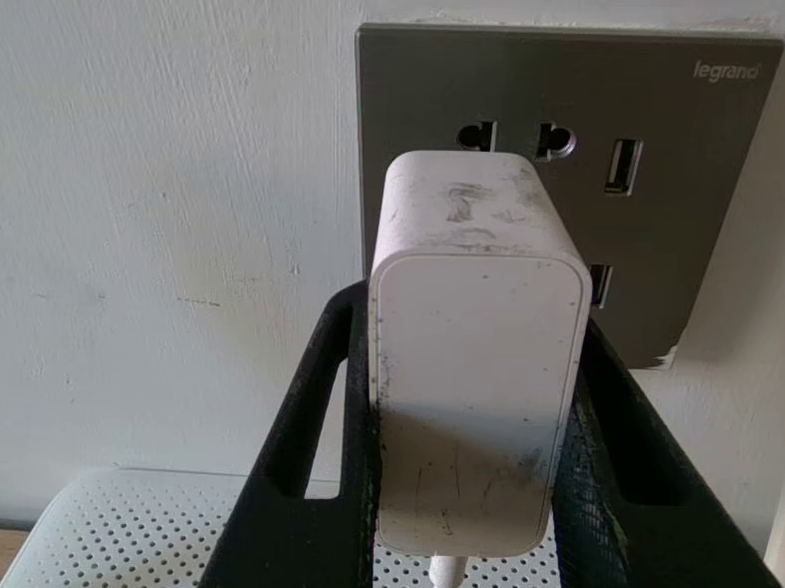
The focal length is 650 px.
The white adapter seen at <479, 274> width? approx. 0.029 m
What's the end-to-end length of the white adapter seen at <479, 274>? approx. 0.071 m
